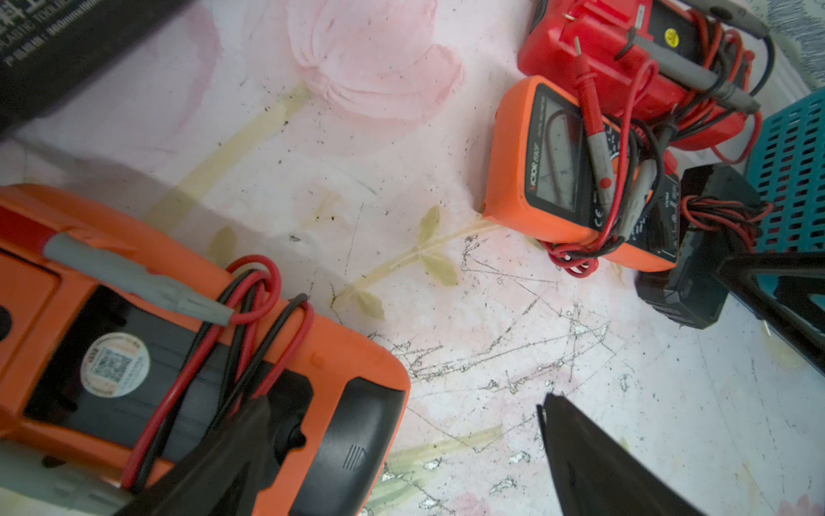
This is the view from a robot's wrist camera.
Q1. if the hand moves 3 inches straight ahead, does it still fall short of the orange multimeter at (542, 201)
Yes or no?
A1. Yes

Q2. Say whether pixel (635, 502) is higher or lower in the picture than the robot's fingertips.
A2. Lower

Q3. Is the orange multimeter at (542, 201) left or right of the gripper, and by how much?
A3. 2.9 inches right

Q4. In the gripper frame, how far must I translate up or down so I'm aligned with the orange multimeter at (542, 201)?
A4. 1.5 inches up

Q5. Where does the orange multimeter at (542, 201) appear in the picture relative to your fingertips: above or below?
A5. Above

